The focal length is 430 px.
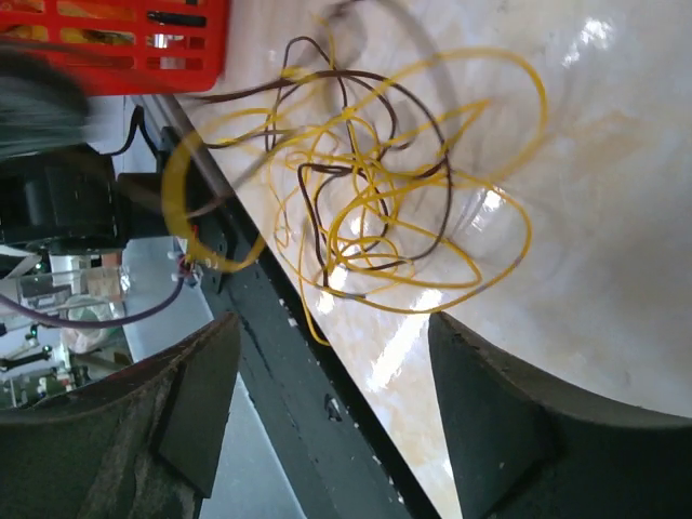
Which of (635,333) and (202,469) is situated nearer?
(202,469)

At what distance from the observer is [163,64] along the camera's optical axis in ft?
1.00

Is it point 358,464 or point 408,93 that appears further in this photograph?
point 358,464

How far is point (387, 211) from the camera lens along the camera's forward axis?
0.21 m

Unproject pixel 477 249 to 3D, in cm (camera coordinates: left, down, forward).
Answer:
(-5.2, -0.6, 16.9)

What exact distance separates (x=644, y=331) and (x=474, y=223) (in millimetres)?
68

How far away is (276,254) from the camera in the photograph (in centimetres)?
30.8

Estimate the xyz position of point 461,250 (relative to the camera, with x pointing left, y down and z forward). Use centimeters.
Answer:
(-4.8, -0.5, 17.5)

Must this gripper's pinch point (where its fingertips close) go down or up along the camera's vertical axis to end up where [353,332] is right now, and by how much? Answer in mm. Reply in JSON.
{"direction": "down", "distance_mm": 20}

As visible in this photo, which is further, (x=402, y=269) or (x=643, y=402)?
(x=402, y=269)

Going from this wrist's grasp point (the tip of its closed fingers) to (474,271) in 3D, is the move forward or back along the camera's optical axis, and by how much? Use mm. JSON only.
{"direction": "forward", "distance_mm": 23}

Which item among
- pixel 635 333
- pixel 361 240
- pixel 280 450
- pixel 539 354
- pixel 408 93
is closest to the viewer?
pixel 635 333

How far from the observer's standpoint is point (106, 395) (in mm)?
77

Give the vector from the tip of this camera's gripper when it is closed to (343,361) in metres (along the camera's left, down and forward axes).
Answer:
(-0.002, 0.040, 0.109)

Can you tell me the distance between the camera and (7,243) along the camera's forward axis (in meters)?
0.31

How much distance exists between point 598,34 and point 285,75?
0.19 metres

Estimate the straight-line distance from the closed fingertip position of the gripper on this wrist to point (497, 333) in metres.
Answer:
0.07

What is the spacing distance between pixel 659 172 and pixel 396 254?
0.11 metres

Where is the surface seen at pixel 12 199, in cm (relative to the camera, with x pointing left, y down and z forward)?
(24.9, -4.8, 31.3)

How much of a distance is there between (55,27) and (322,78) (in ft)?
0.55

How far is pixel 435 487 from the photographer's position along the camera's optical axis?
20.8 centimetres

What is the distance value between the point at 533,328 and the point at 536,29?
10.2 centimetres

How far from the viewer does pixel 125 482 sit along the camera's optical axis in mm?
68

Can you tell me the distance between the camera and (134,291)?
749 millimetres

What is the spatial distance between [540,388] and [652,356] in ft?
0.22

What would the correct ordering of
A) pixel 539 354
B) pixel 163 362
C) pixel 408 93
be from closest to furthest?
pixel 163 362 → pixel 539 354 → pixel 408 93

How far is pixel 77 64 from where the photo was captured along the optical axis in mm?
269
